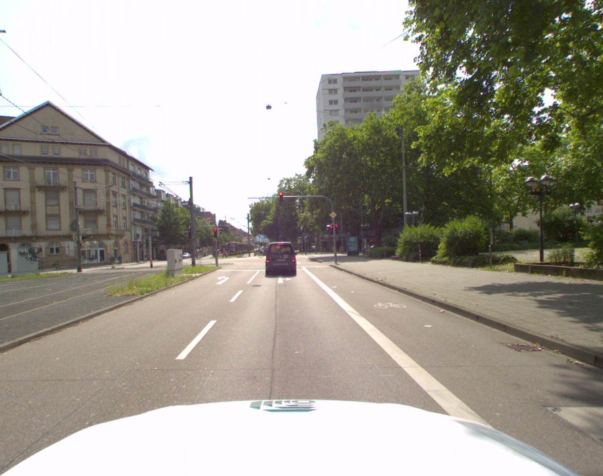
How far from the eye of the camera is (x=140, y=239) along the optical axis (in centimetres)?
7466

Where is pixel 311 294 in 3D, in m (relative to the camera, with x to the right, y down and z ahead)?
(0.29, 1.81, 12.96)

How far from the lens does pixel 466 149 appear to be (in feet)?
55.6

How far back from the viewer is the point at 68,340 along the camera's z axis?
21.6 feet

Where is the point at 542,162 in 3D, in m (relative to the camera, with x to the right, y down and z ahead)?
(32.84, -10.16, 57.88)

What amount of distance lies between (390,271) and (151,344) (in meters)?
15.6

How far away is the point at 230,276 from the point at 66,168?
49.0 metres

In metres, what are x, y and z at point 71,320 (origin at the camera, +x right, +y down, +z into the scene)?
(-4.85, 1.71, 8.14)

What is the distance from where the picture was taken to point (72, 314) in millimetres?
8963

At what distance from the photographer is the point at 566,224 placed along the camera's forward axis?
38.3m

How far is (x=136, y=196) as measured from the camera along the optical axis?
73630 mm

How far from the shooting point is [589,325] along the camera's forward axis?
6.86 metres

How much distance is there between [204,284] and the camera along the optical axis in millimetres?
17406

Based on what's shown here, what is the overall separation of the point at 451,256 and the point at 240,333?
17.5 metres

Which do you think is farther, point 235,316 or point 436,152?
point 436,152

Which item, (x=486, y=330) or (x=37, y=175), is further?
(x=37, y=175)

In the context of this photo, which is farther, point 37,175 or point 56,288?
point 37,175

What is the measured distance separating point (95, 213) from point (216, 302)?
56.6 meters

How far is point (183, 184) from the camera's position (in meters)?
33.8

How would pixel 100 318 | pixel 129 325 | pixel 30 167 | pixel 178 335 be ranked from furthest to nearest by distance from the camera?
pixel 30 167 > pixel 100 318 > pixel 129 325 > pixel 178 335

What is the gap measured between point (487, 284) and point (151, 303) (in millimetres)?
10053

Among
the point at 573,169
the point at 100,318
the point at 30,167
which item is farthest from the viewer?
the point at 30,167

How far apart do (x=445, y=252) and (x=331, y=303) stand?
45.2 feet
